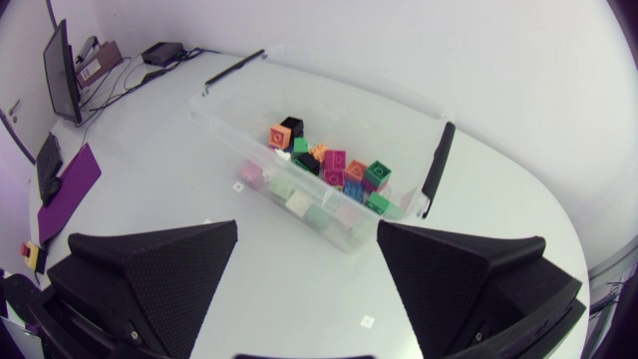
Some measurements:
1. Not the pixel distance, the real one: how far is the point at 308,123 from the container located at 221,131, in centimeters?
20.5 cm
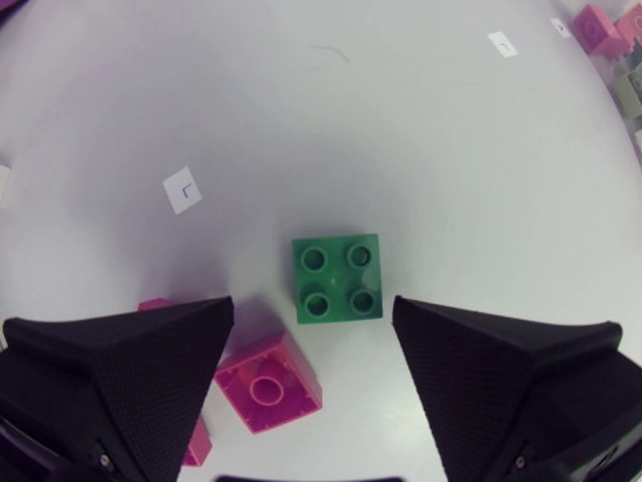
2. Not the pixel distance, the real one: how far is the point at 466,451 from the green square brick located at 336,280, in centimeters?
7.3 cm
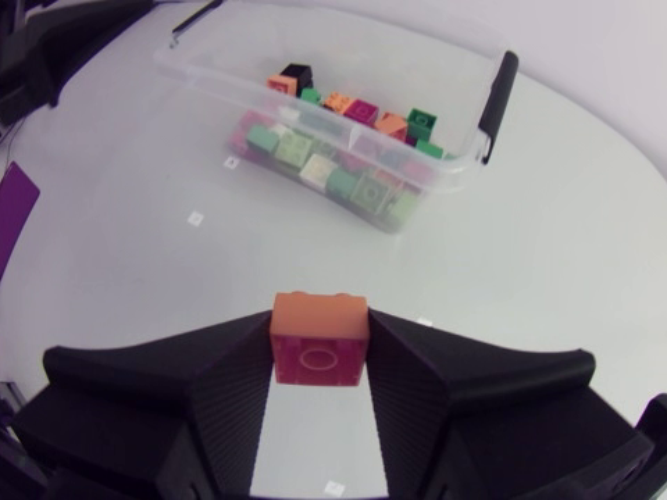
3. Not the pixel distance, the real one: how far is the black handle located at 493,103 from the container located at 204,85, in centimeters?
20.2 cm
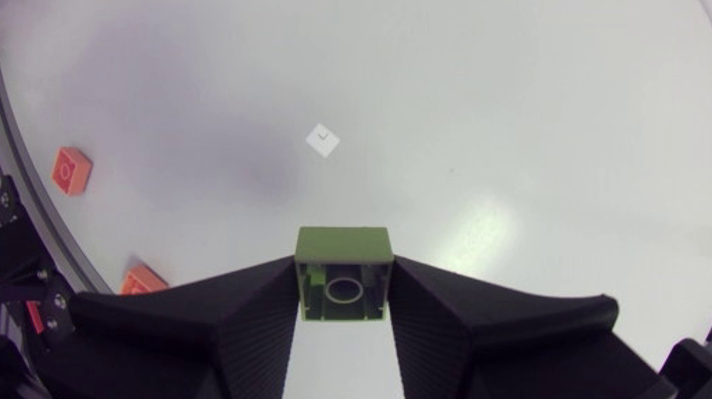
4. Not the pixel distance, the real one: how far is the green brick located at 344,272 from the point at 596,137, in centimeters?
24.8 cm
